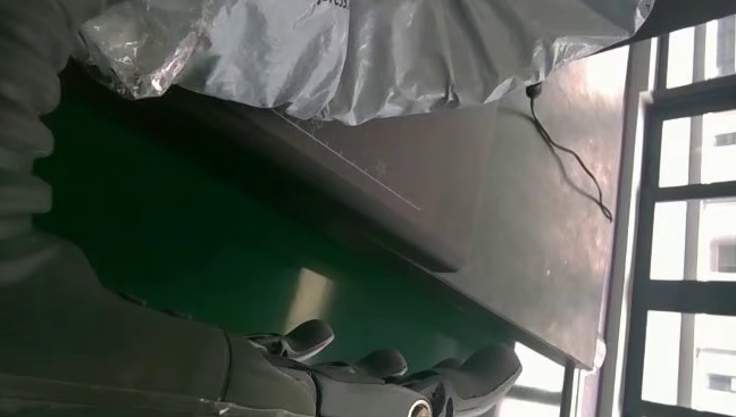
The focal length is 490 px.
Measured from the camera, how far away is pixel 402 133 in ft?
0.945

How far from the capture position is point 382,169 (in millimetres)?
274

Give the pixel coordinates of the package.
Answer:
(417, 26)

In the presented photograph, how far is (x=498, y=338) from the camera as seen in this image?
0.459m

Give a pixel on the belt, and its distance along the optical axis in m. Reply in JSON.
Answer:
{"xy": [360, 174], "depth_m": 0.262}

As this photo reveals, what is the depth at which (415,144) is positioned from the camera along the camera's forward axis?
0.295 metres
